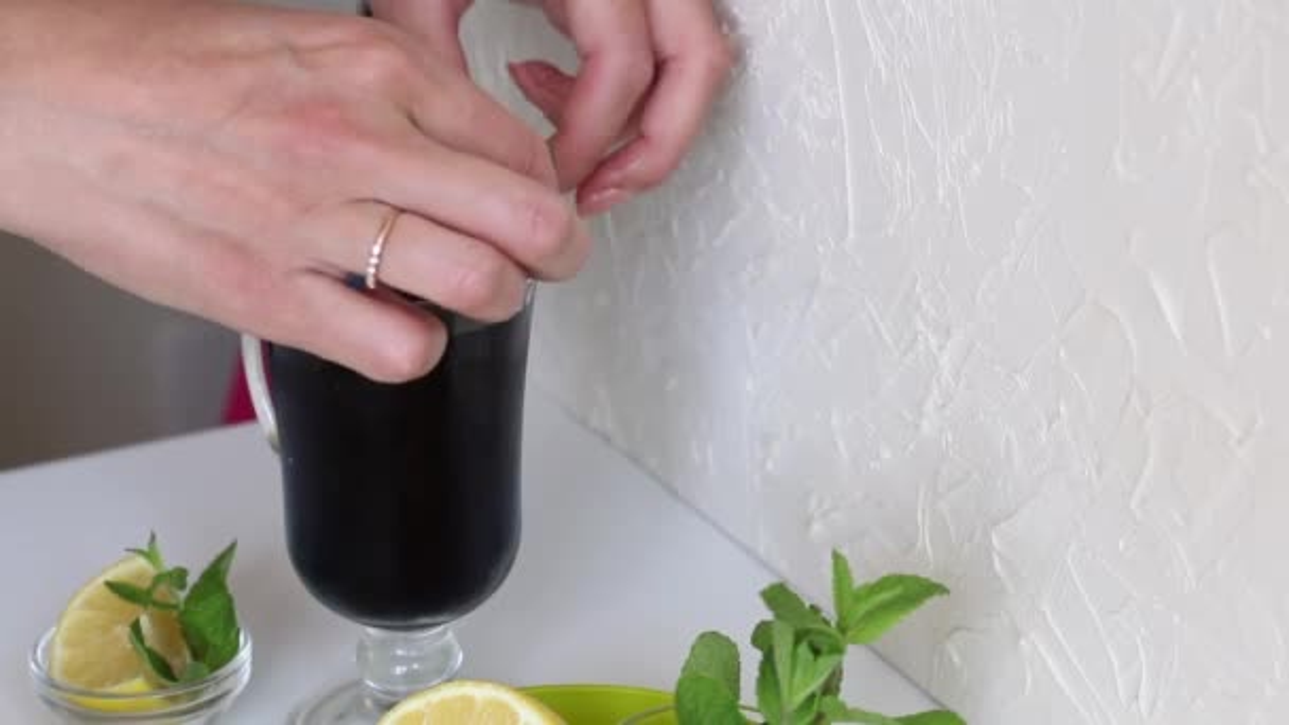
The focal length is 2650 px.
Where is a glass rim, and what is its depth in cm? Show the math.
Pixel: (128, 698)
Edges: (32, 679), (242, 673)
Apparent span = sqrt((242 - 32)^2 + (679 - 673)^2) = 210 px
True span: about 5.9 cm
Depth = focal length * true span / apparent span = 2650 * 5.9 / 210 = 74.5 cm
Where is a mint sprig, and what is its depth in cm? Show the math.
Pixel: (189, 609)
Edges: (151, 535), (210, 673)
Apparent span = sqrt((210 - 151)^2 + (673 - 535)^2) = 150 px
True span: about 4.2 cm
Depth = focal length * true span / apparent span = 2650 * 4.2 / 150 = 74.2 cm
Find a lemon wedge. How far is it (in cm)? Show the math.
Pixel: (109, 634)
Edges: (58, 681), (162, 592)
Apparent span = sqrt((162 - 58)^2 + (681 - 592)^2) = 137 px
True span: about 3.9 cm
Depth = focal length * true span / apparent span = 2650 * 3.9 / 137 = 75.4 cm
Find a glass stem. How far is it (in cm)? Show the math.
Pixel: (405, 662)
Edges: (363, 675), (458, 647)
Apparent span = sqrt((458 - 363)^2 + (675 - 647)^2) = 99 px
True span: about 2.8 cm
Depth = focal length * true span / apparent span = 2650 * 2.8 / 99 = 74.9 cm
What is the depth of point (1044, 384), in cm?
68.6
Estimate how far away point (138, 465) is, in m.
0.896
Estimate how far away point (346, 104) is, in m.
0.670
